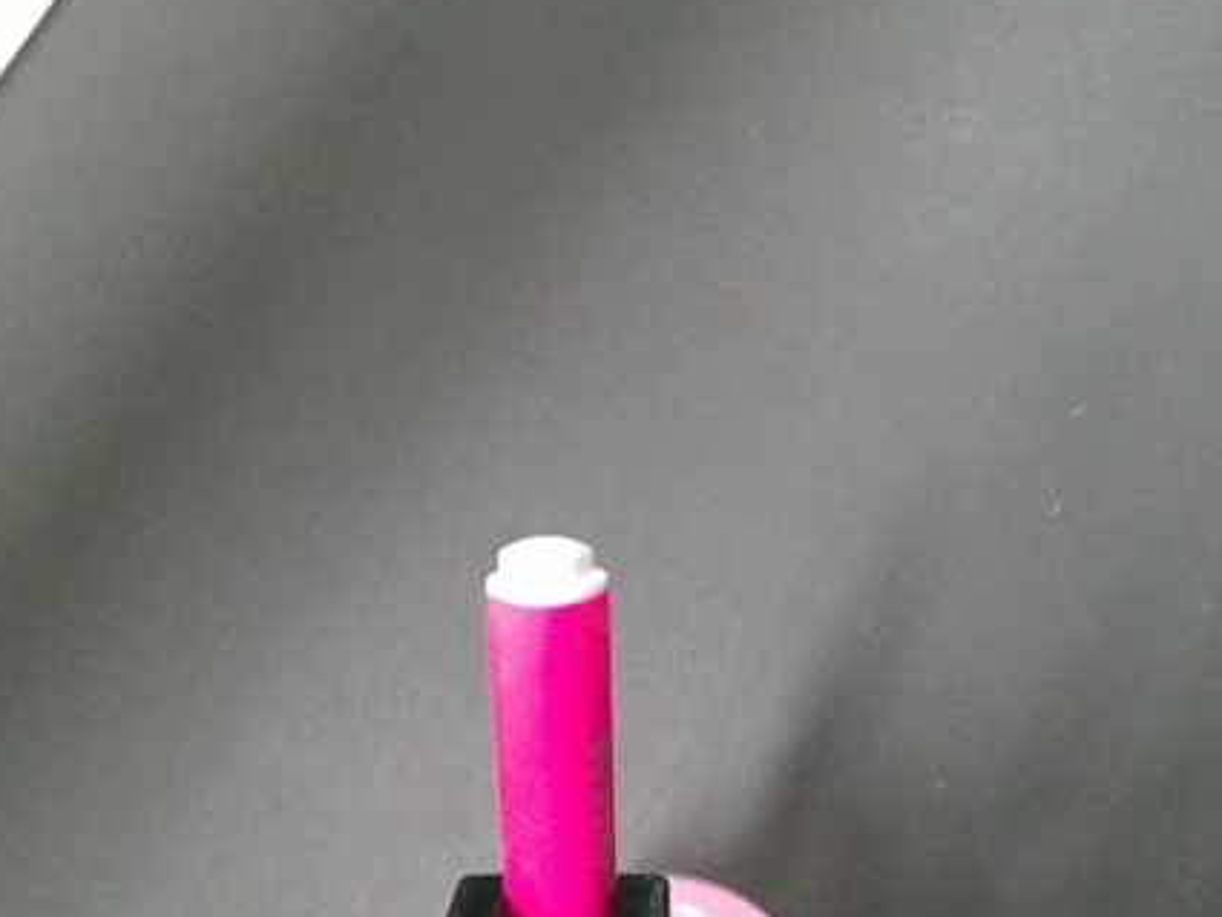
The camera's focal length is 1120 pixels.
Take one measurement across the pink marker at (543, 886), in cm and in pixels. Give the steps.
True span ≈ 1.4 cm
Opposite edges: (504, 888), (610, 885)
Apparent span = √((610 − 504)² + (888 − 885)²) = 106 px
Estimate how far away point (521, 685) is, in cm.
13.5
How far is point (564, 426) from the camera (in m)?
0.313
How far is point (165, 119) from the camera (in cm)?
35.5
